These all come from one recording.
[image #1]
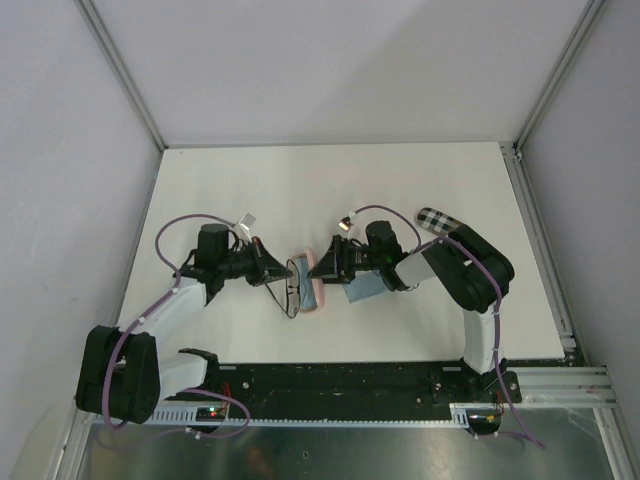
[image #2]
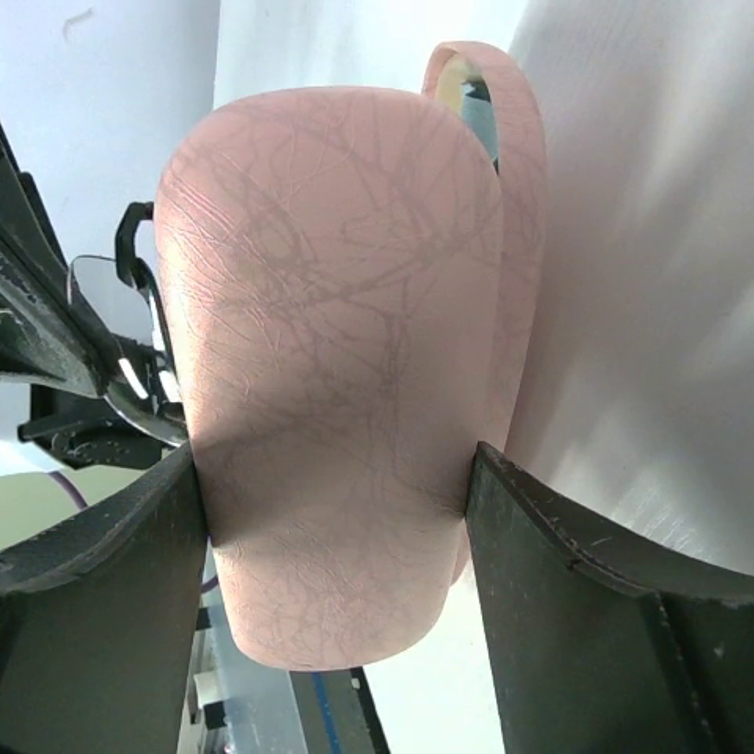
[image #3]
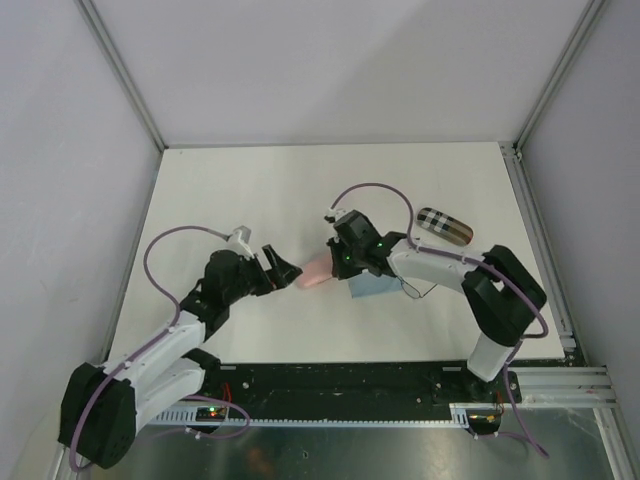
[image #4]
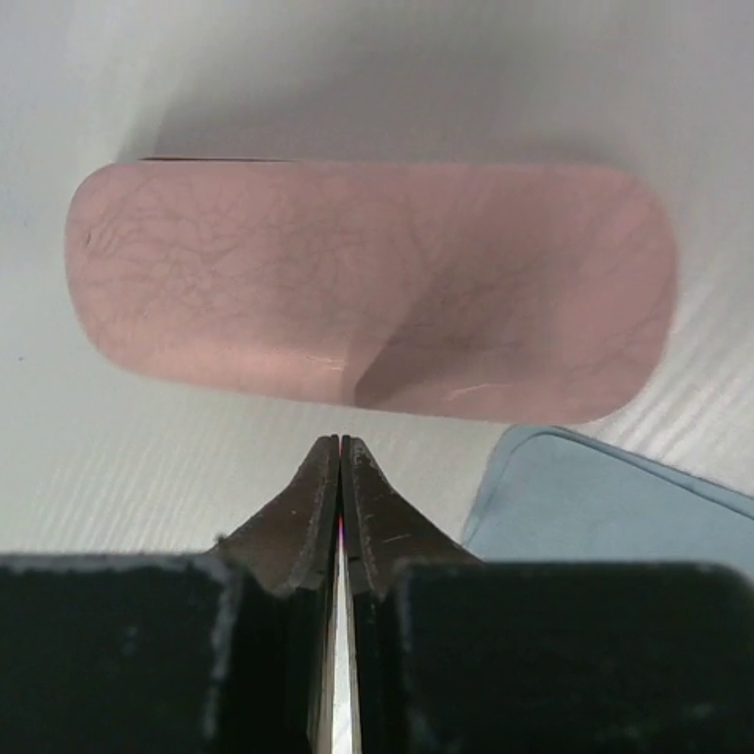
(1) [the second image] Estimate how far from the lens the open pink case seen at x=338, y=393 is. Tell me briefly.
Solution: 12.2 centimetres.
